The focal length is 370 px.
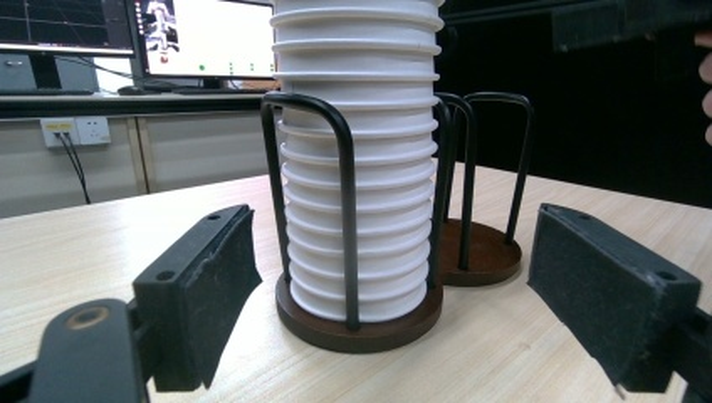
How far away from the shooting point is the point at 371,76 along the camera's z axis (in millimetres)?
156

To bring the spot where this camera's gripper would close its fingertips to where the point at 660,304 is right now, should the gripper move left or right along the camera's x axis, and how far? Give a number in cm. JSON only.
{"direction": "right", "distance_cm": 4.4}

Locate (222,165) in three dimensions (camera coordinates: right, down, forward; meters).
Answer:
(-0.565, -0.154, 1.538)

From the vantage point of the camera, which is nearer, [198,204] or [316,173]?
[316,173]

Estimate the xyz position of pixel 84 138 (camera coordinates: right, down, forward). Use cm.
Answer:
(-89.3, -20.9, 118.9)

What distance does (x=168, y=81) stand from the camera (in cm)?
165.7

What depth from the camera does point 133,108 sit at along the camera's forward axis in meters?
0.981

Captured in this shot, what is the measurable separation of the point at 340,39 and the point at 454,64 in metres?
1.324

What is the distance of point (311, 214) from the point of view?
0.188 metres

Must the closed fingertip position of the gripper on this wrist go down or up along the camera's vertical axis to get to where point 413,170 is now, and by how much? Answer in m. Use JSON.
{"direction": "up", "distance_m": 0.023}

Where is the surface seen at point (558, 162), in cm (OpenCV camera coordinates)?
(57.8, -11.4, 103.8)

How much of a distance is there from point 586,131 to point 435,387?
3.305 ft

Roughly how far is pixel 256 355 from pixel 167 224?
0.776 ft

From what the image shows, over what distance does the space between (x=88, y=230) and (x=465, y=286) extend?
0.355 m

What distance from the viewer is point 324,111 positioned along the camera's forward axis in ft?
0.497

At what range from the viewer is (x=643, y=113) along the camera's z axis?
84.6cm

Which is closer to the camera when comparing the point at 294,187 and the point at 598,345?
the point at 598,345

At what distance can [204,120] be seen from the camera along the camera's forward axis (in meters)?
1.443

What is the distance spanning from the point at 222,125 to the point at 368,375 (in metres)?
1.482

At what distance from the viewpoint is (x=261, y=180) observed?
1.777 ft

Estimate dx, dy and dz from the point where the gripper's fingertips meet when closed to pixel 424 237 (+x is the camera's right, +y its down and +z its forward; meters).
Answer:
(0.028, 0.012, 0.088)

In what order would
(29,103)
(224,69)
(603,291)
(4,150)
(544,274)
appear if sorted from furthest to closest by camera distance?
1. (224,69)
2. (4,150)
3. (29,103)
4. (544,274)
5. (603,291)

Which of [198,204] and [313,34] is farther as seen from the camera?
[198,204]

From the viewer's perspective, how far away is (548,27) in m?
1.007

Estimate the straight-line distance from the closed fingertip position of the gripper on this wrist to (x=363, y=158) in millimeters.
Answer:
63

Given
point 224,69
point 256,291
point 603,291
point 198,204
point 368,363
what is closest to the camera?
point 603,291

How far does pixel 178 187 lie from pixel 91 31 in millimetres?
702
